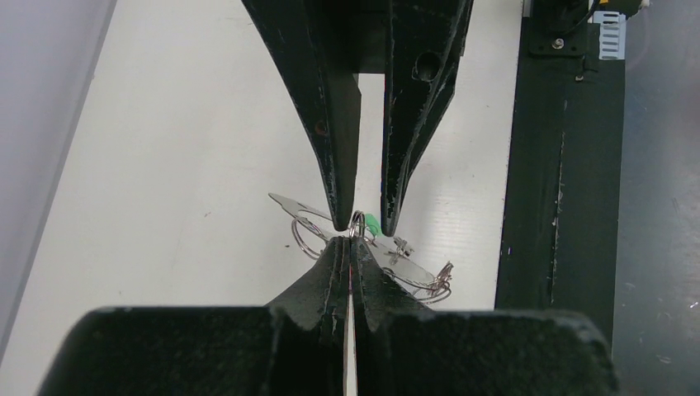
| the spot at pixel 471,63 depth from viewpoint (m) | 0.495 |
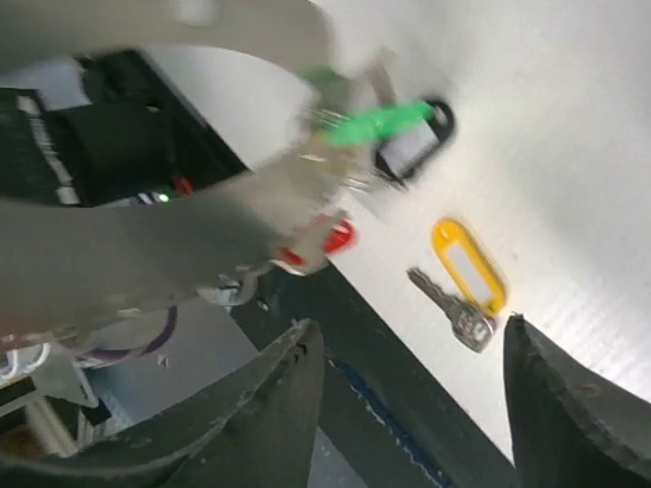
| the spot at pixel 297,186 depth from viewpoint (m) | 0.202 |
